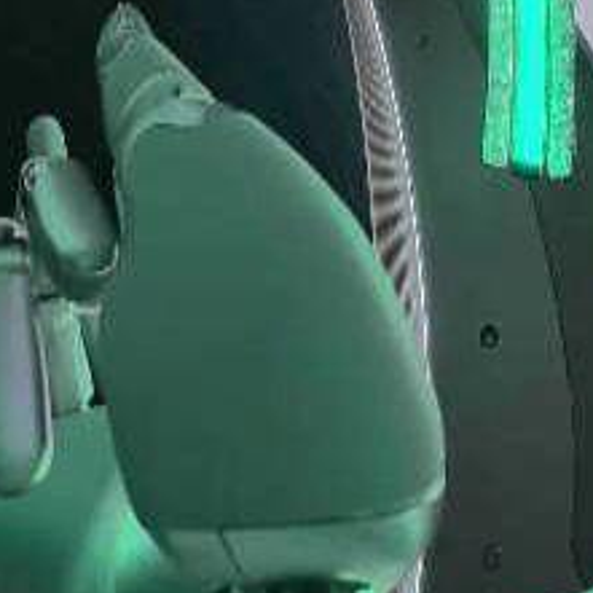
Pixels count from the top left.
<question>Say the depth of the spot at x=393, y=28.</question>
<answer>~2.0 meters</answer>
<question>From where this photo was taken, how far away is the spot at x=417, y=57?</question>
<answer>~1.9 meters</answer>
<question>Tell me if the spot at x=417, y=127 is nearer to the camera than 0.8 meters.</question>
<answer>no</answer>
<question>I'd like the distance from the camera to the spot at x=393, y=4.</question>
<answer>~2.1 meters</answer>
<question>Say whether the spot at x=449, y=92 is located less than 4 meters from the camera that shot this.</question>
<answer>yes</answer>
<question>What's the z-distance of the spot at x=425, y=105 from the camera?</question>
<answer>~1.8 meters</answer>
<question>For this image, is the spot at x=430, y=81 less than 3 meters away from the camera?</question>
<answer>yes</answer>
